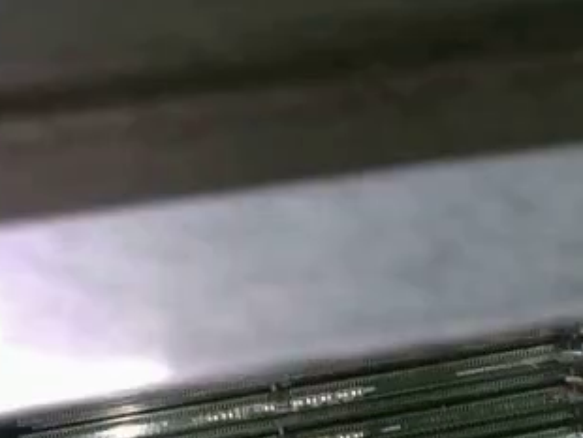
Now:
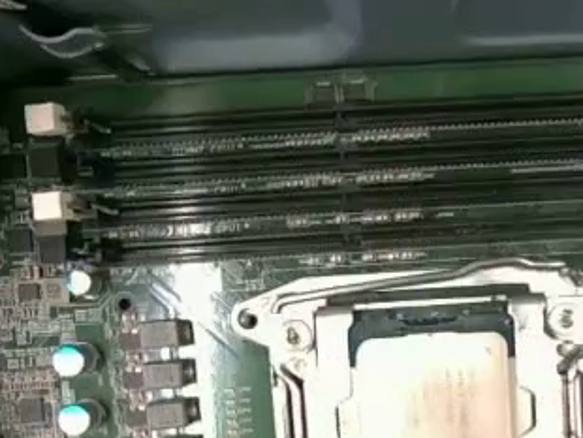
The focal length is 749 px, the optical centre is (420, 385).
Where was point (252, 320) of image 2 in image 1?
out of view
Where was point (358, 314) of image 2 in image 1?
out of view
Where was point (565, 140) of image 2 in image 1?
[511, 340]
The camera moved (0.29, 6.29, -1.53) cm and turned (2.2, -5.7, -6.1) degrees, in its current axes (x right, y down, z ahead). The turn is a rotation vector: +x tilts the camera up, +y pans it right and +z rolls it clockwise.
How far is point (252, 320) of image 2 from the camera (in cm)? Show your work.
Same point in image 1: out of view, so can't triangulate
Depth: about 20.0 cm
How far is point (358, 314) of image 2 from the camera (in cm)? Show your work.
Same point in image 1: out of view, so can't triangulate
Depth: about 19.4 cm
